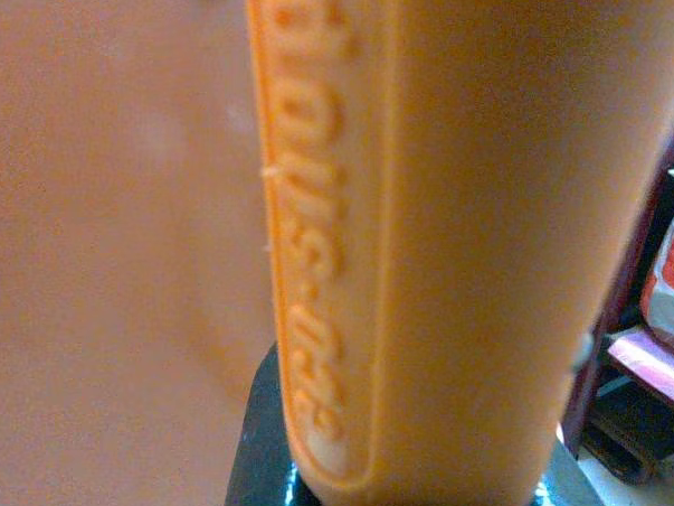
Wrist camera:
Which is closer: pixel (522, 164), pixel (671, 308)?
pixel (522, 164)
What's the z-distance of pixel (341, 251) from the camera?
approx. 5.3 cm
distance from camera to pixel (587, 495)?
approx. 6.5 cm
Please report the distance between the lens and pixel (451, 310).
approx. 4.9 cm
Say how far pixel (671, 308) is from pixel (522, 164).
approx. 80.9 cm
